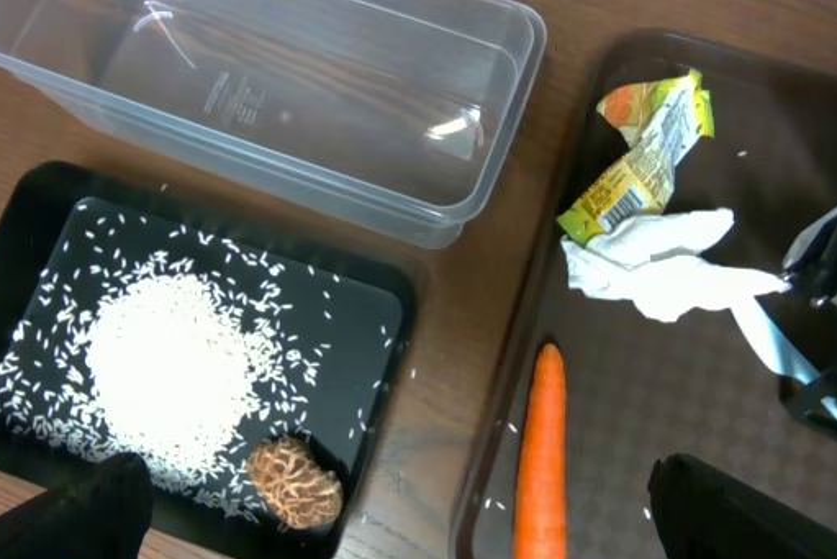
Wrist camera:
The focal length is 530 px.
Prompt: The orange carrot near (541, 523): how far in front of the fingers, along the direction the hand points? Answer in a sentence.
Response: Only counting the approach direction, the orange carrot near (541, 523) is forward of the fingertip plane by 14.4 centimeters.

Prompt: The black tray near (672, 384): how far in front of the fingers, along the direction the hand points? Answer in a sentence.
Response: Only counting the approach direction, the black tray near (672, 384) is forward of the fingertip plane by 21.1 centimeters.

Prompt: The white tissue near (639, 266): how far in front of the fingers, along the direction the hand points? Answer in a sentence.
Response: Only counting the approach direction, the white tissue near (639, 266) is forward of the fingertip plane by 22.9 centimeters.

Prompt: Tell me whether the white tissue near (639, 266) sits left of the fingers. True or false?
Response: False.

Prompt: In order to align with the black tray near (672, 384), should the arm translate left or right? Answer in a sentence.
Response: In this image, the black tray near (672, 384) sits on the gripper's right.

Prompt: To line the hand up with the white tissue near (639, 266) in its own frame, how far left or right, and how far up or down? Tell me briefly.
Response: Shift 14.3 centimeters right and 5.6 centimeters down.

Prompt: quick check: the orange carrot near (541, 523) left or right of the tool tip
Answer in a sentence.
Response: To grasp the orange carrot near (541, 523), the jaws have to slide right.

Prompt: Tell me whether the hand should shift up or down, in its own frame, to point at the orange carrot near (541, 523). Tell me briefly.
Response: Shift down.

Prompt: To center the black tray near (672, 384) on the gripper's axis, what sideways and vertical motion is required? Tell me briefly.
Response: The gripper should go 17.2 centimeters right and 13.0 centimeters down.

